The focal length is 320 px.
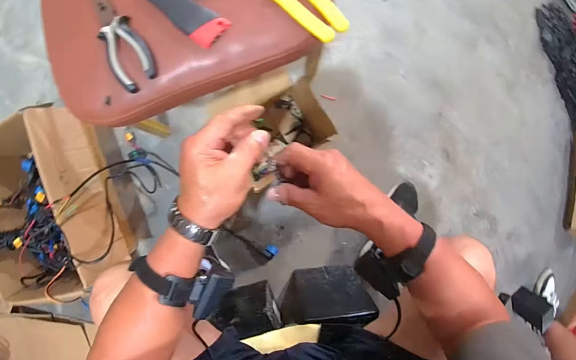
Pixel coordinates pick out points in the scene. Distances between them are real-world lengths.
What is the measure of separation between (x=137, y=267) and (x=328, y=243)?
591 mm

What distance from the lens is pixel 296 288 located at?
31.80 inches

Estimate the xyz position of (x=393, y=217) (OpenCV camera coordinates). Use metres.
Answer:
(0.118, 0.043, 0.339)

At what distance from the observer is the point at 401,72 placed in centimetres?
77.4

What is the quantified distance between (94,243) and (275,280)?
0.482 metres

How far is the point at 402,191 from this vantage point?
32.43 inches

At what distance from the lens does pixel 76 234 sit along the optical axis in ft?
1.737

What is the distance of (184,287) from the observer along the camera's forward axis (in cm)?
31.1

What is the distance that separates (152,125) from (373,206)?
599 millimetres

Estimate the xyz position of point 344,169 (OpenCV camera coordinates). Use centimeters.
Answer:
(6.1, -1.1, 34.2)

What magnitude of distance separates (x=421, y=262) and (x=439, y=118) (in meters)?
0.609

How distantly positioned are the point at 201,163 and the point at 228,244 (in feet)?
1.856

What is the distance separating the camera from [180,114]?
0.736 metres

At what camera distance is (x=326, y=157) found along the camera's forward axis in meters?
0.341

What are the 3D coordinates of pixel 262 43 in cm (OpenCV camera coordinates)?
(-2.6, -15.3, 33.4)

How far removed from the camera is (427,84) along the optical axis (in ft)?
2.567

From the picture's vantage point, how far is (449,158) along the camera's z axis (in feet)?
2.709

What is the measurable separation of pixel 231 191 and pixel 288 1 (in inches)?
8.48
